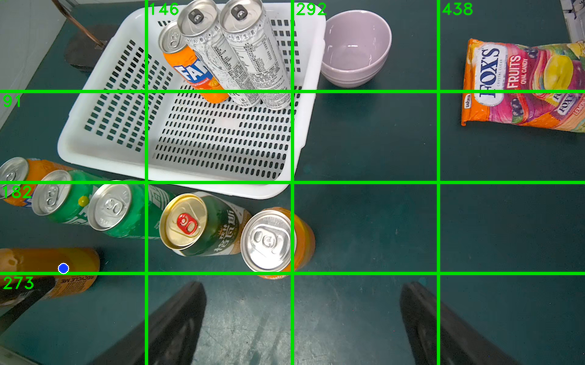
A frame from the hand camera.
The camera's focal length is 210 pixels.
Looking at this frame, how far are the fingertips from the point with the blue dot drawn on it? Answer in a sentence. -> The straight-line distance between the gripper tips and the point with the blue dot drawn on it is 15.6 in.
